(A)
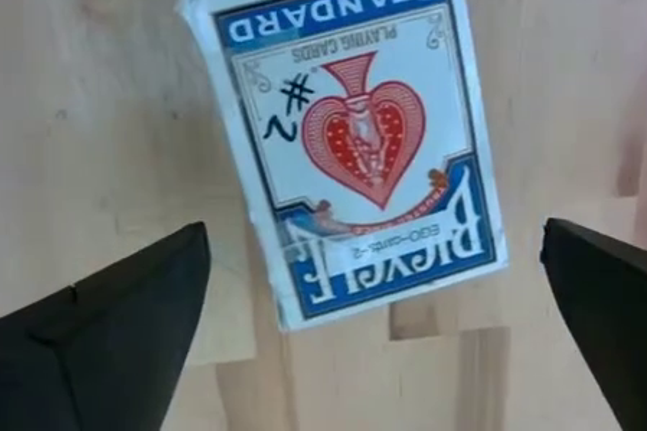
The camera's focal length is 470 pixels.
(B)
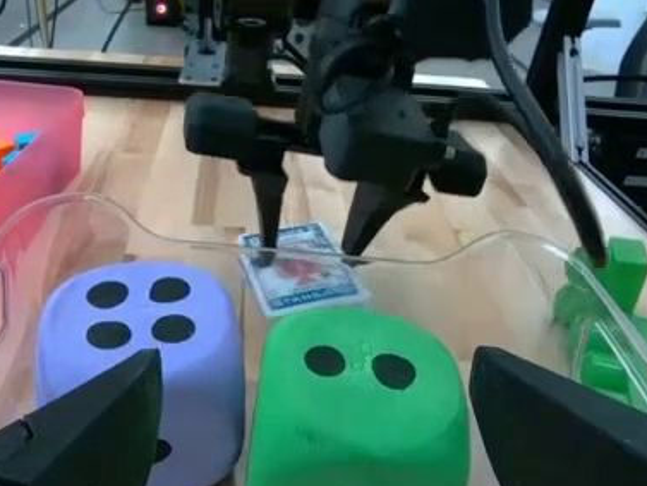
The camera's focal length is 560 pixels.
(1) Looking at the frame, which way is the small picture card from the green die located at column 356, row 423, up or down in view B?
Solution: up
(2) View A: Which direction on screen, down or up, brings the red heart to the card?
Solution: up
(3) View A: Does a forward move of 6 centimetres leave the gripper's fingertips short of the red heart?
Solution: no
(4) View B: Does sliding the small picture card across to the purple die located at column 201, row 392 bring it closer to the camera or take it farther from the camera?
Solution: closer
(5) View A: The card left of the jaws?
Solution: yes
